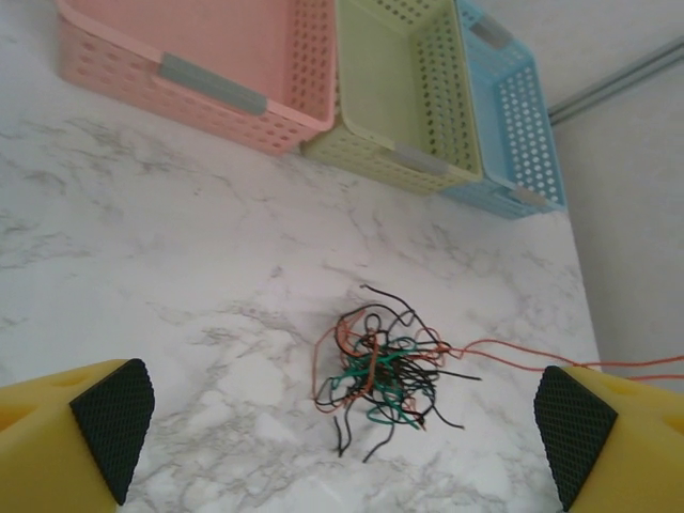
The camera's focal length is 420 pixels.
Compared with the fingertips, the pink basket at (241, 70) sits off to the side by 0.109m left.
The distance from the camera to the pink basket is 0.418m.
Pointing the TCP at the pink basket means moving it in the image up.
